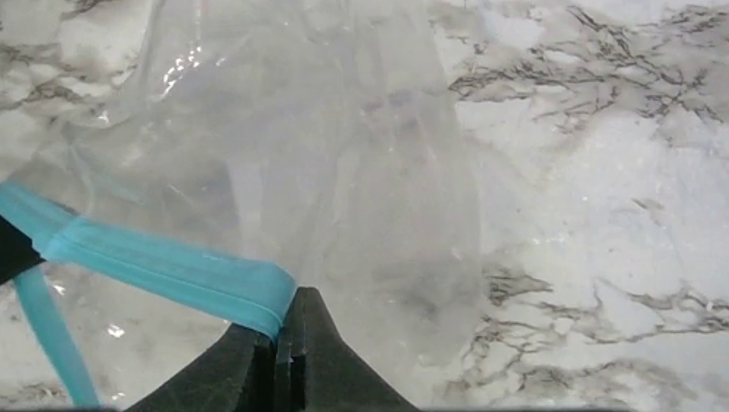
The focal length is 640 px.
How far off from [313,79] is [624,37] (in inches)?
6.84

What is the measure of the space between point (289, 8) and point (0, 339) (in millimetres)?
303

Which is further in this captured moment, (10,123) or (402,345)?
(10,123)

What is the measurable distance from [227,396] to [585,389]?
1.028ft

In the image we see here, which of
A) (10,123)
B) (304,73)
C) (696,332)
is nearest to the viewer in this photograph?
(696,332)

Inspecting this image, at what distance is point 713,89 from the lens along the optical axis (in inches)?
13.58

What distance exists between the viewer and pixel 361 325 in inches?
14.40

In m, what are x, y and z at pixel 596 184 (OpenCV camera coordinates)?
(0.125, -0.011, 0.354)

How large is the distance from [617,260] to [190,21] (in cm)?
29.1

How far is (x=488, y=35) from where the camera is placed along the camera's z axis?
0.367 meters

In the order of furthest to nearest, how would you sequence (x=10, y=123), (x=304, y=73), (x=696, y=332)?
(x=10, y=123) > (x=304, y=73) > (x=696, y=332)

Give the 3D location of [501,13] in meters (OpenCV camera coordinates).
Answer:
(0.077, -0.108, 0.366)

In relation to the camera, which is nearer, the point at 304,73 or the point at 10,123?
the point at 304,73

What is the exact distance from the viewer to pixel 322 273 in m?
0.369

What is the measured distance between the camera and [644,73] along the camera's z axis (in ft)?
1.152

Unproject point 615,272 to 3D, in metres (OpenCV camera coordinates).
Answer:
(0.135, 0.036, 0.351)

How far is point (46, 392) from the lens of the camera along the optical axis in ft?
1.362

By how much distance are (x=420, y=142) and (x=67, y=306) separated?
0.846ft

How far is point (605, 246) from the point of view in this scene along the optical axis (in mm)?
352

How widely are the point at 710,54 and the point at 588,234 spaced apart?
0.112 metres

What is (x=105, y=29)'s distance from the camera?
16.27 inches

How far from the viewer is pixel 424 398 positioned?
0.368 m
